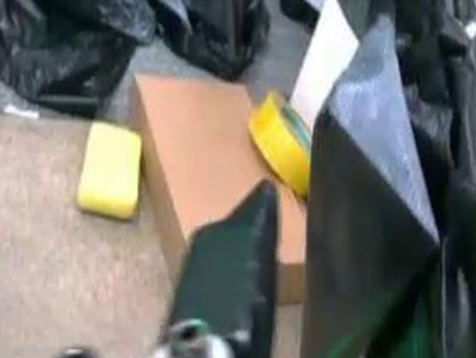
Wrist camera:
the yellow sponge at (114, 150) size along longest axis	10.6cm.
Distance (the yellow sponge at (114, 150), the yellow tape roll at (279, 133))	21.5cm.
